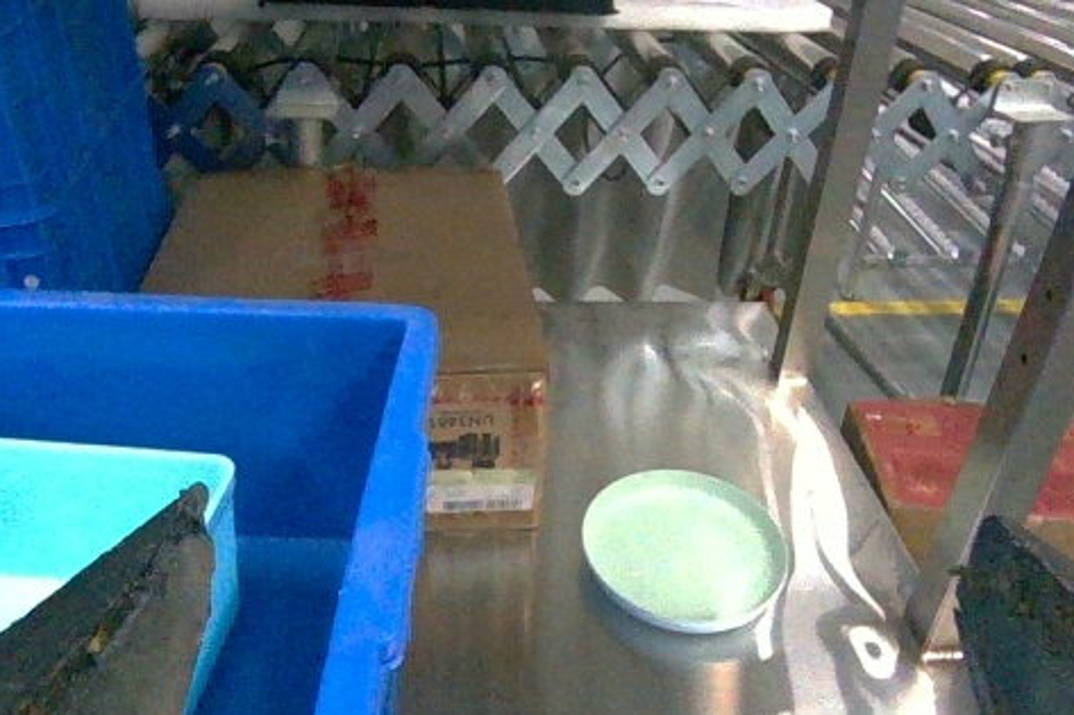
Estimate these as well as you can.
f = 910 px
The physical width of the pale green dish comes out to 18 cm.
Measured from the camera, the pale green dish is 84 cm away.
